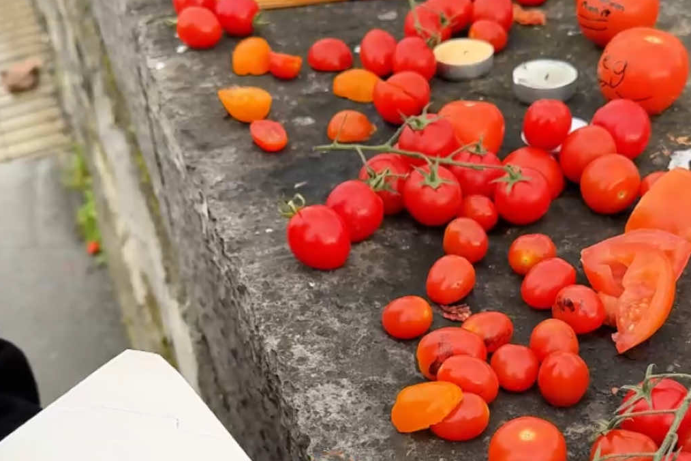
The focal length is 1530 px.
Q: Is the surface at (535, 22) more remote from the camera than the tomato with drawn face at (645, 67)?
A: Yes
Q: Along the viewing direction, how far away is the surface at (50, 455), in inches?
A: 24.0 in
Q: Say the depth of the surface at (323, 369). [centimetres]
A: 72.6 cm
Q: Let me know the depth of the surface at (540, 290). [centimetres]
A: 73.6 cm
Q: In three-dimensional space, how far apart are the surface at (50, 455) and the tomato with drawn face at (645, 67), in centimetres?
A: 41.8 cm
